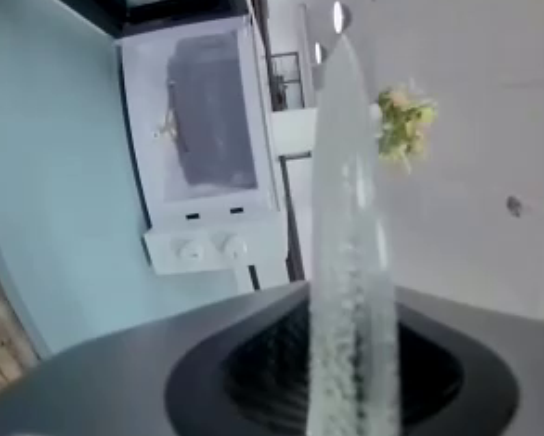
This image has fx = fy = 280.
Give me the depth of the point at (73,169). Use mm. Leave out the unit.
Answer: 340
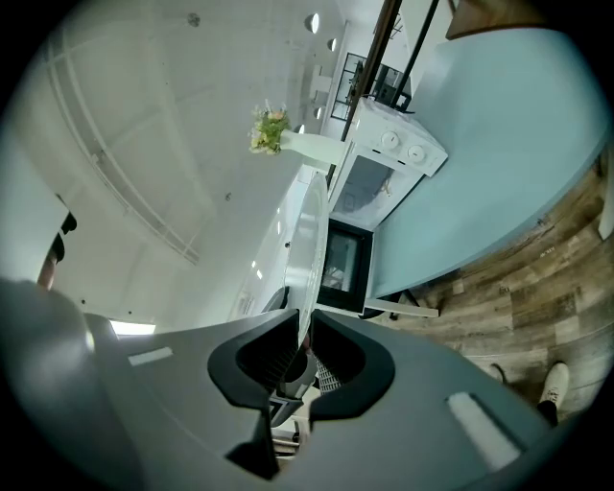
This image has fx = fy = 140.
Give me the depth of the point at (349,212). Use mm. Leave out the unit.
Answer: 649
